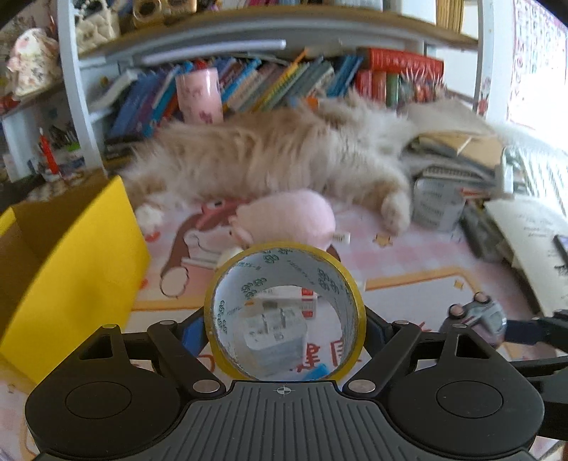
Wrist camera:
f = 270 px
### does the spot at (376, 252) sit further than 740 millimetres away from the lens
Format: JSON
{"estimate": false}

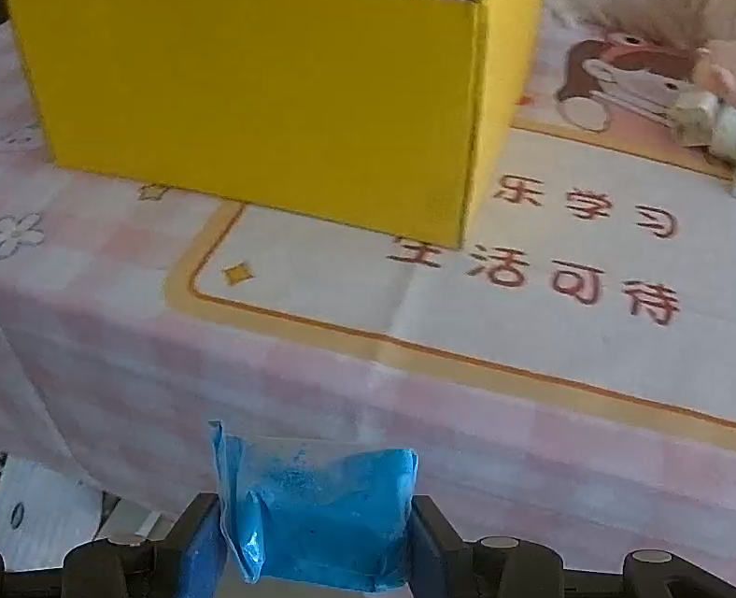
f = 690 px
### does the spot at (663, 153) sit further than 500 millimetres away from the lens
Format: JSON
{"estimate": false}

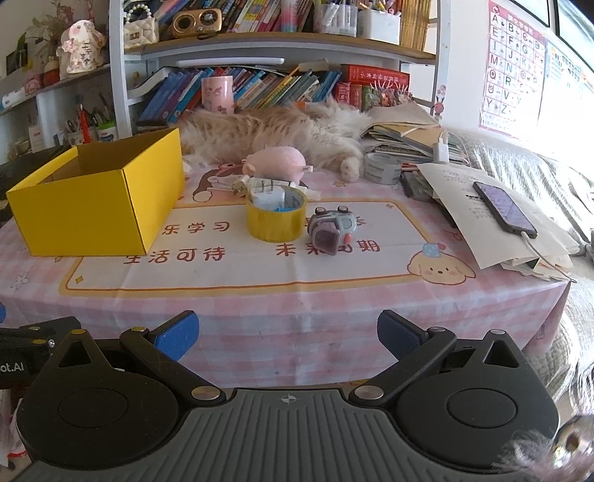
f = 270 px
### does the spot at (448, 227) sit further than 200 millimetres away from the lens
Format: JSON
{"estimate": true}

